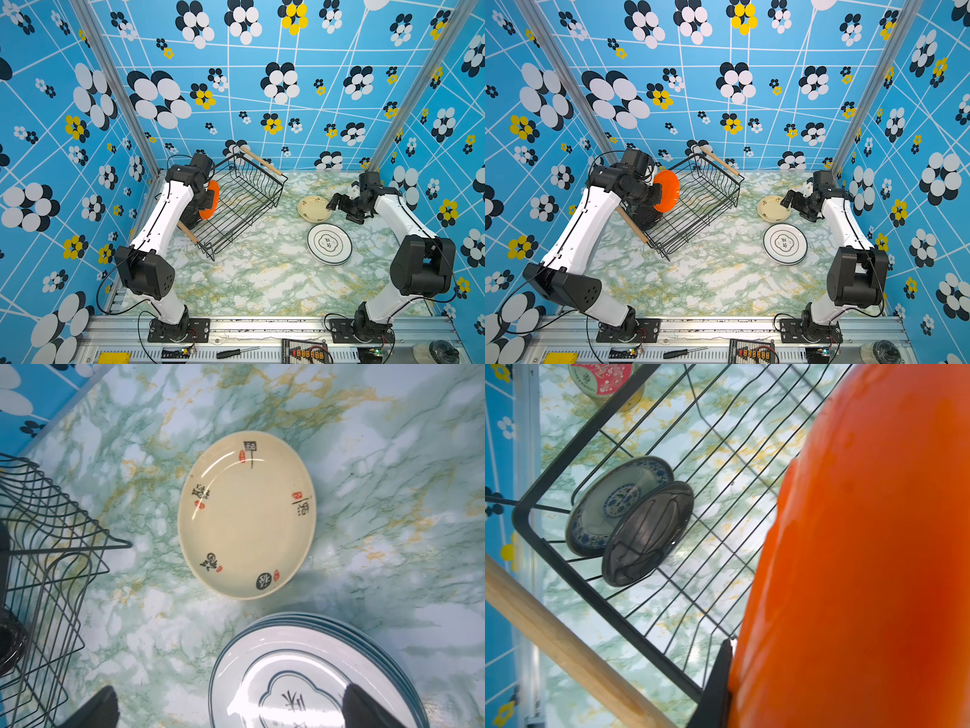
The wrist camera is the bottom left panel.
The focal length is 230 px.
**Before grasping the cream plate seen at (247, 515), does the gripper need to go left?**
no

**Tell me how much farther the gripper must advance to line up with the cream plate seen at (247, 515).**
17.6 cm or so.

